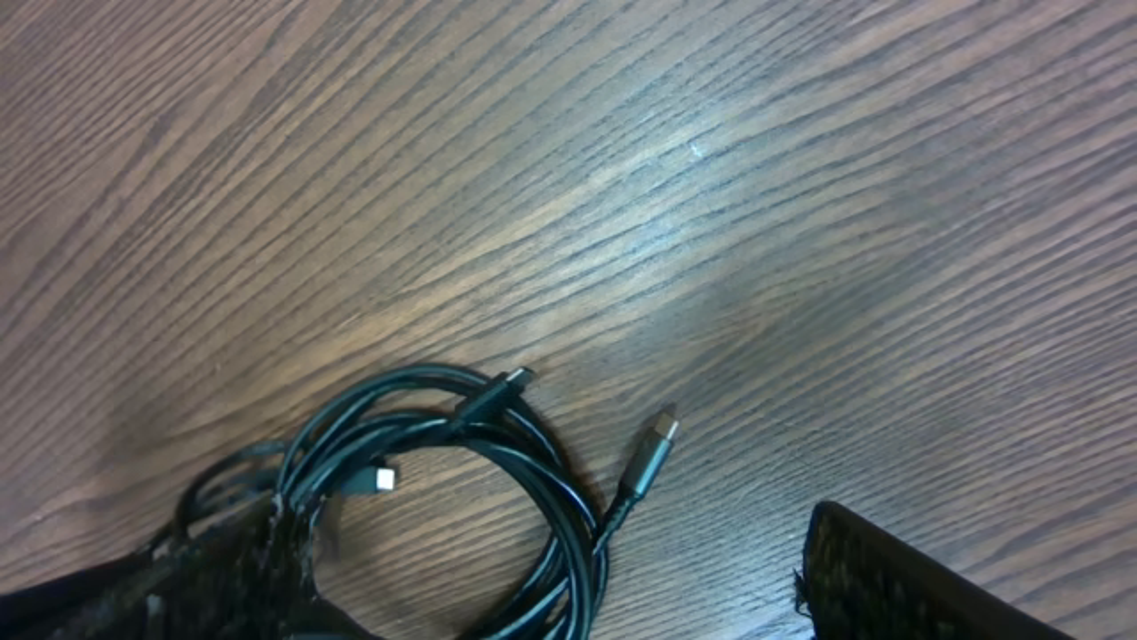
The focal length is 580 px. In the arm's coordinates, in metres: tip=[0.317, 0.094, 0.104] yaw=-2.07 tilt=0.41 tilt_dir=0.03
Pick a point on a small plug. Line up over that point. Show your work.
Small plug: pixel (652, 450)
Going straight down, the gripper lands at: (633, 390)
Error right in the image ≈ 0.007 m
Error up in the image ≈ -0.021 m
Image right, in the arm's axes = (cos(yaw), sin(yaw)) = (cos(-2.07), sin(-2.07)) = (-0.479, -0.878)
Image up, in the arm's axes = (-sin(yaw), cos(yaw)) = (0.878, -0.479)
Move = error right * image right + error up * image up = 0.007 * (-0.479, -0.878) + (-0.021) * (0.878, -0.479) = (-0.022, 0.004) m
Goal = tip + move = (0.317, 0.094) + (-0.022, 0.004) = (0.295, 0.098) m
Length of the move = sqrt((-0.022)^2 + 0.004^2) = 0.022 m
Lined up already (within 0.02 m)? 0.022 >= 0.02, so no
